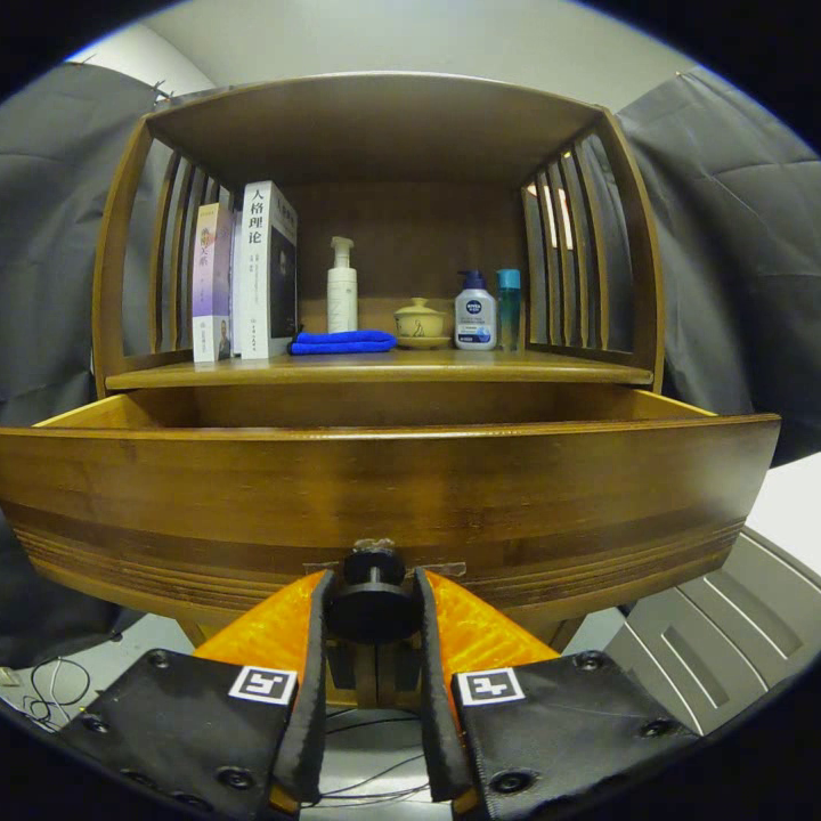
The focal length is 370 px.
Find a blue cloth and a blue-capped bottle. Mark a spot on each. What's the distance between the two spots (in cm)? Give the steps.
Blue cloth: pixel (357, 340), depth ≈ 46.9 cm
Blue-capped bottle: pixel (473, 306), depth ≈ 51.3 cm
Offset across the image ≈ 18.2 cm
Depth offset = 51.3 - 46.9 = 4.4 cm
Total distance = √(offset across the image² + depth offset²) = √(18.2² + 4.4²) = 18.7 cm
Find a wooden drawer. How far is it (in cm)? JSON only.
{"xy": [185, 492], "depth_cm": 14.6}
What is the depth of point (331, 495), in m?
0.147
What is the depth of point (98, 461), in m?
0.143
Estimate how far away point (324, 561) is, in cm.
15.5
